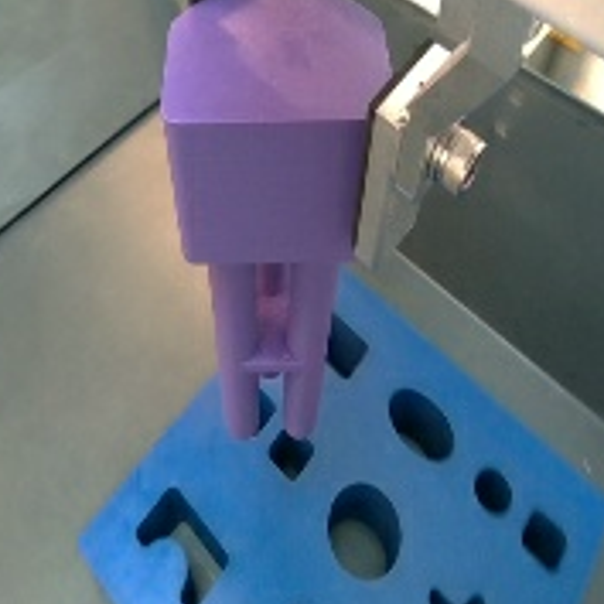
- the surface at <595, 264> range from camera: 381 mm
- the surface at <544, 192> depth: 385 mm
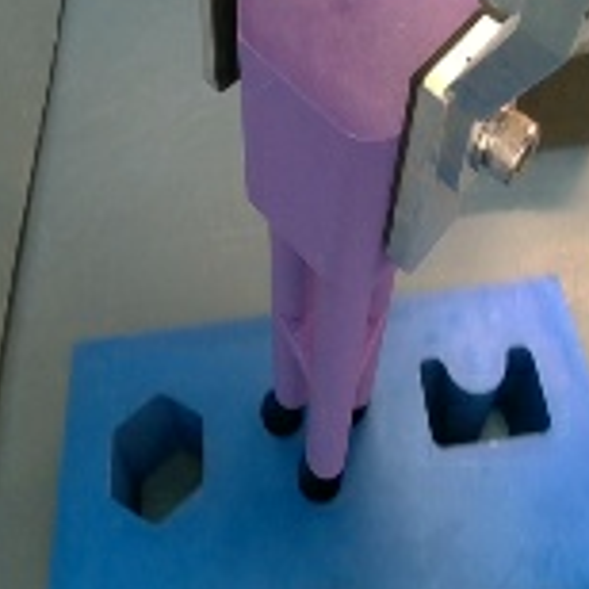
- the surface at <154, 380> range from camera: 267 mm
- the surface at <185, 483> depth: 295 mm
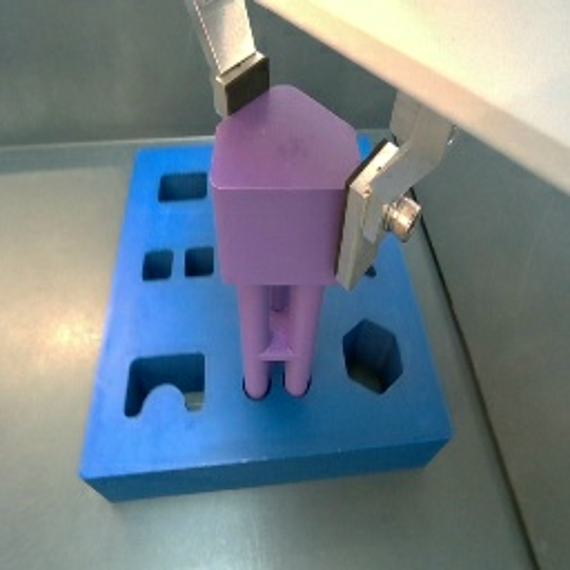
- the surface at <112, 535> range from camera: 230 mm
- the surface at <252, 348> depth: 188 mm
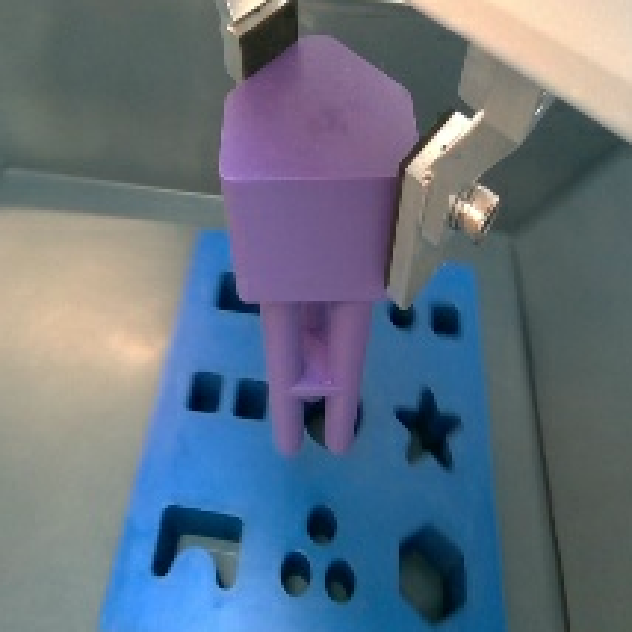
- the surface at <19, 187> range from camera: 464 mm
- the surface at <565, 586> depth: 317 mm
